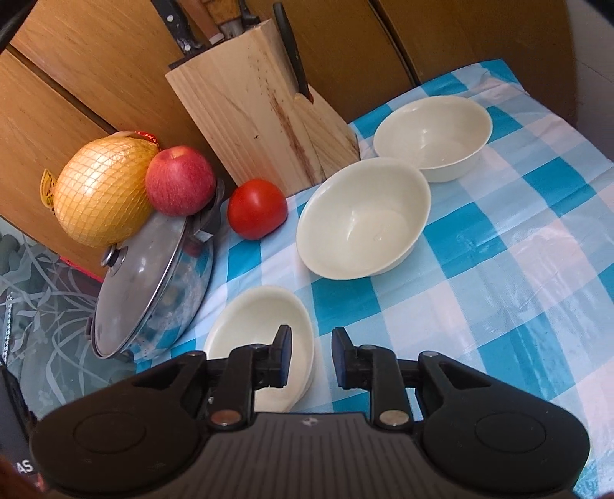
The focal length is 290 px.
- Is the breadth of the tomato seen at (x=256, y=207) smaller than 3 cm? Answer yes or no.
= no
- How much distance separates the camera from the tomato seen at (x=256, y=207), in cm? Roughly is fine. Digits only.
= 30
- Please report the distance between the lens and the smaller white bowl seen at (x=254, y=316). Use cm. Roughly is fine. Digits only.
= 21
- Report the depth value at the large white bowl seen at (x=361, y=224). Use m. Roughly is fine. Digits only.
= 0.26
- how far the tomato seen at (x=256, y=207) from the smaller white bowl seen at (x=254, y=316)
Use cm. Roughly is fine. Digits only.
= 14
